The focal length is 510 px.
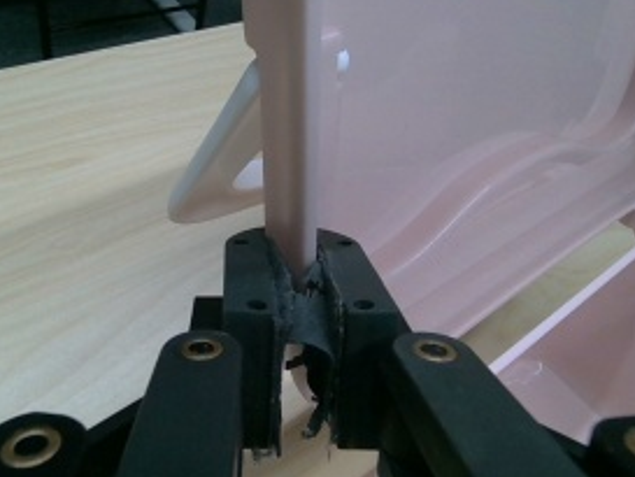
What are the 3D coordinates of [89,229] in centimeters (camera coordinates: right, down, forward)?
(-13.7, -0.6, 28.9)

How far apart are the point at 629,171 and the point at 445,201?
0.098 meters

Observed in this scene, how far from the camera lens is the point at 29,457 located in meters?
0.052

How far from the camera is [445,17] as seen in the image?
0.142m

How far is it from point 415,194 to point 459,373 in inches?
4.13

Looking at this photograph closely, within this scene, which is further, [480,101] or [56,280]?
[56,280]

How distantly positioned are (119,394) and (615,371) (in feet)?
0.852

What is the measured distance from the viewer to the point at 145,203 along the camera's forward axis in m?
0.313

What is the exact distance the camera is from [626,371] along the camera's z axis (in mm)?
288

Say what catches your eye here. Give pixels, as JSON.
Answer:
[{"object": "curved white carry handle", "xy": [212, 182]}]

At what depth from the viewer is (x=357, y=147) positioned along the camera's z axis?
0.135 metres

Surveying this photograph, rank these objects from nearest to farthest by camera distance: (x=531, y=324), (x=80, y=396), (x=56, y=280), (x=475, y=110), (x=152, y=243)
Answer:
(x=475, y=110), (x=80, y=396), (x=56, y=280), (x=152, y=243), (x=531, y=324)

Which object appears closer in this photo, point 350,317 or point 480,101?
point 350,317

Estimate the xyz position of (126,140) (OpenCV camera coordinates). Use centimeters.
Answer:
(-13.5, -6.9, 34.3)

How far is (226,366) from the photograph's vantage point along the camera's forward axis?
67 mm

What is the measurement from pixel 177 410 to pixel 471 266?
13.8 cm

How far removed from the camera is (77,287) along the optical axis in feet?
0.864

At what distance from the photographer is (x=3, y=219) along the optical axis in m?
0.276
